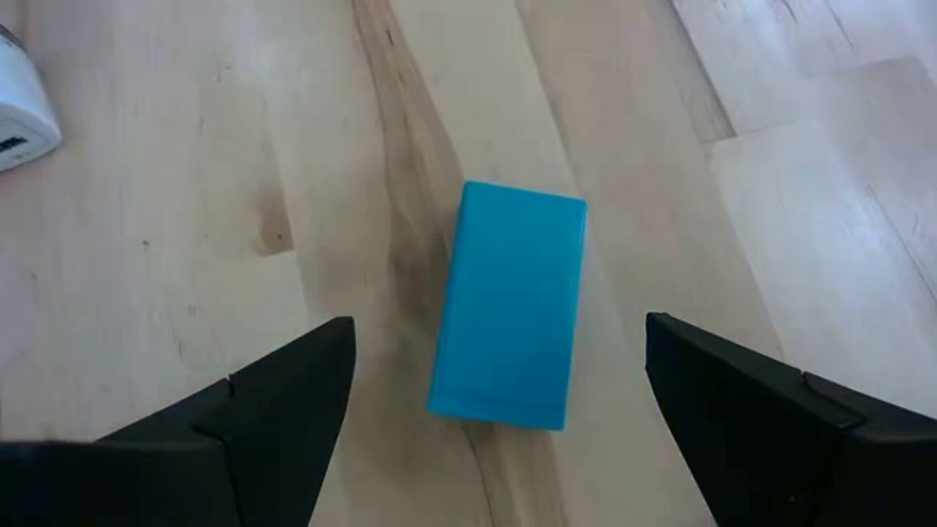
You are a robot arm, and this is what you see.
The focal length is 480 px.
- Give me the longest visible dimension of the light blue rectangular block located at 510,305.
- 6.3 cm end to end.
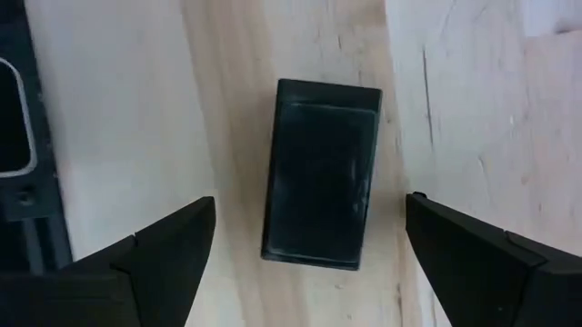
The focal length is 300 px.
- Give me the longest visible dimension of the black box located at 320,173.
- 6.0 cm end to end.
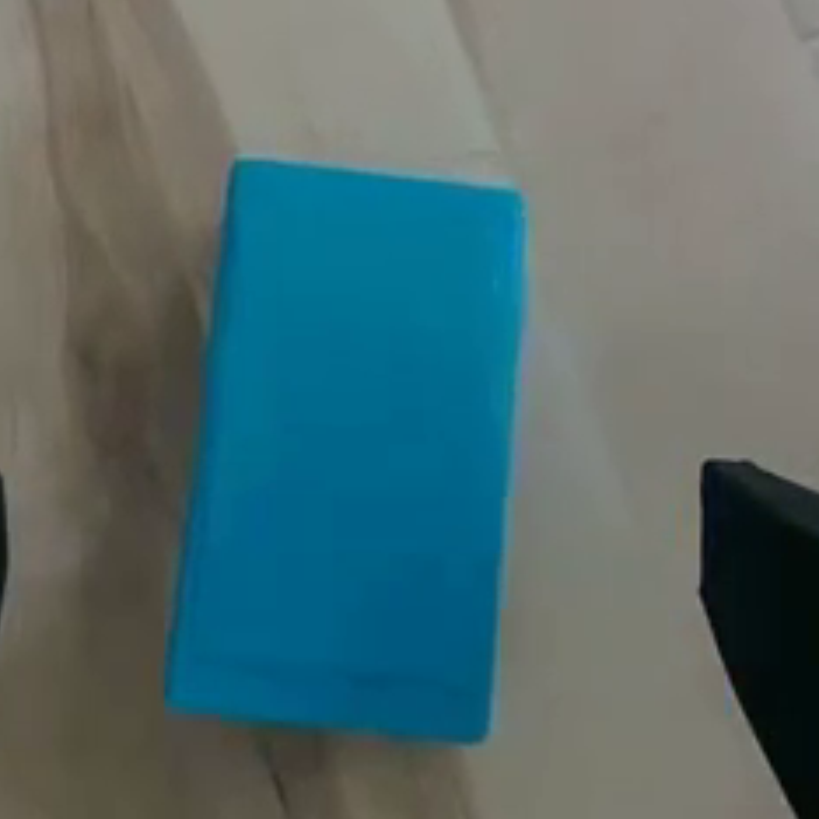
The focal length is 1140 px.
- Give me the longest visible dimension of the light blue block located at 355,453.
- 6.3 cm end to end.
